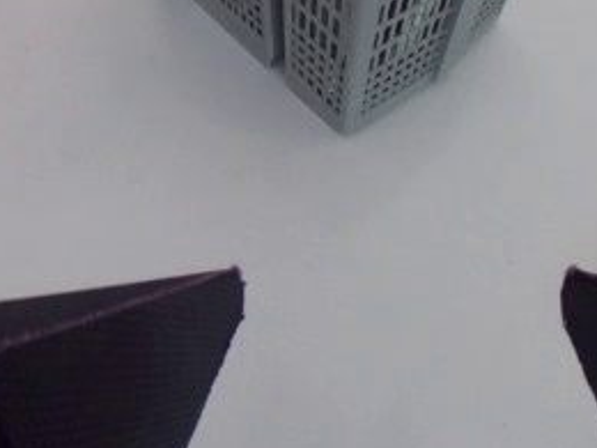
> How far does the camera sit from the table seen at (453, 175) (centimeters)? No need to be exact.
26
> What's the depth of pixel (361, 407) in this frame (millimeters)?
217
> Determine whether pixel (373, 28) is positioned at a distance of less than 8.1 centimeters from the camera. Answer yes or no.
no
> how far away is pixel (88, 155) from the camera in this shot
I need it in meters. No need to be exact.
0.27
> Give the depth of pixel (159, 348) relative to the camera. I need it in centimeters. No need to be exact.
7
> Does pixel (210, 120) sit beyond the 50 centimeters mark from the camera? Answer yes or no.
no
